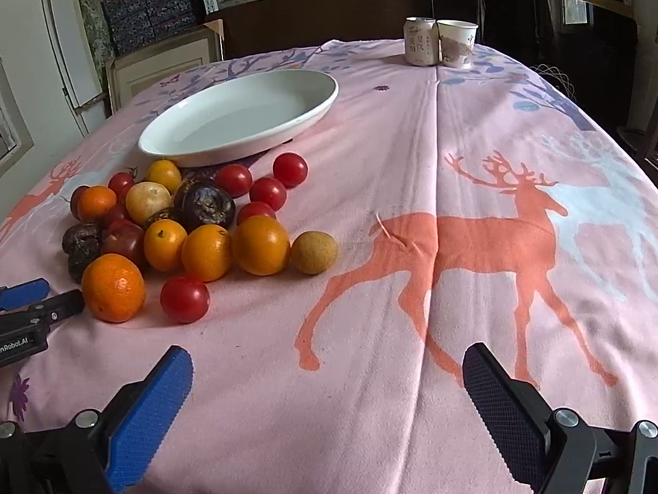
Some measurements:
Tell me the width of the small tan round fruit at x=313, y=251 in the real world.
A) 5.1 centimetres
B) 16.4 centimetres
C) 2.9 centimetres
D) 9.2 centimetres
C
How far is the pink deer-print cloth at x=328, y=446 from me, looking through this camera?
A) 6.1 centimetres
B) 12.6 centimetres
B
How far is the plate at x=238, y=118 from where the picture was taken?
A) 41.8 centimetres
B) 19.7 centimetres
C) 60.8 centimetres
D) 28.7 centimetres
A
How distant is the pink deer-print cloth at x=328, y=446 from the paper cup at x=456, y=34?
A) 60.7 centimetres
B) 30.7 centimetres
A
